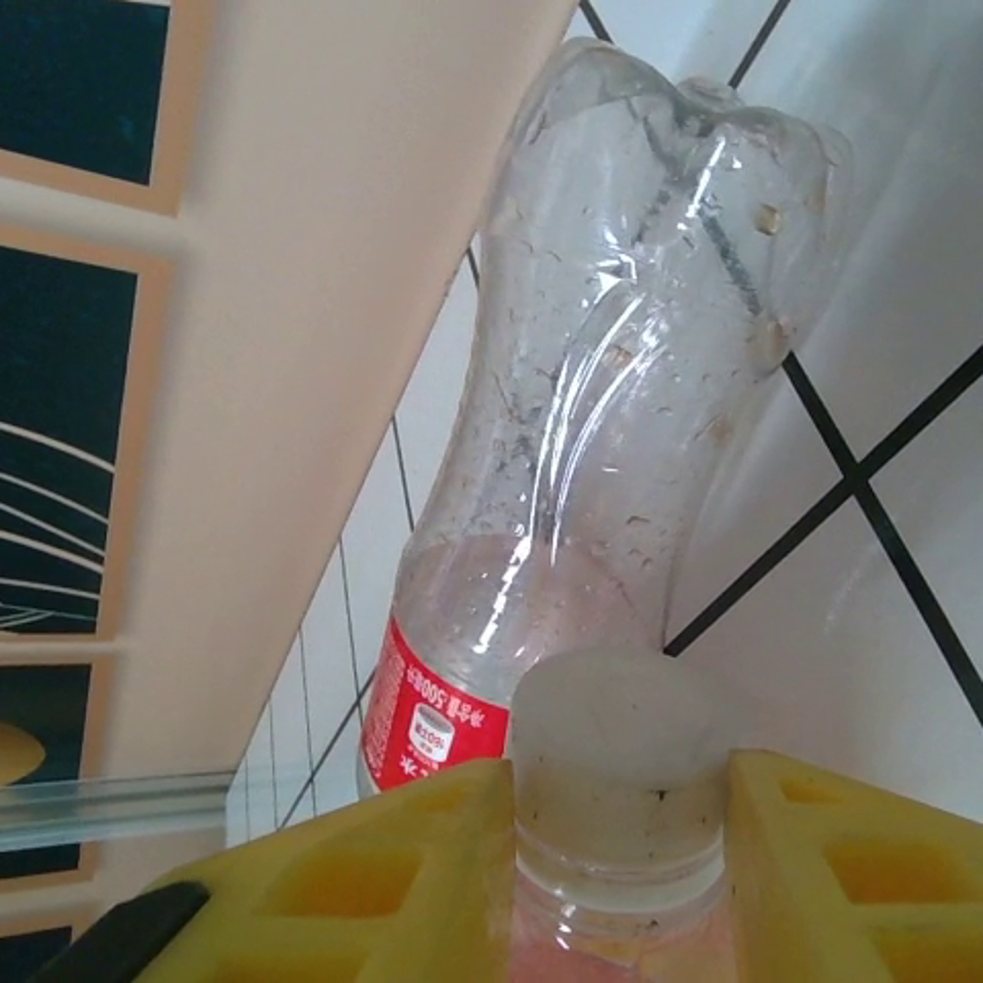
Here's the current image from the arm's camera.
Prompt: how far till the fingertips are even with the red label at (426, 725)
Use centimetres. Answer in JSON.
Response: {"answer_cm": 6.3}

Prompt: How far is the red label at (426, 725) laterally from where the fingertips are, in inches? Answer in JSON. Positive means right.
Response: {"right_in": -1.5}

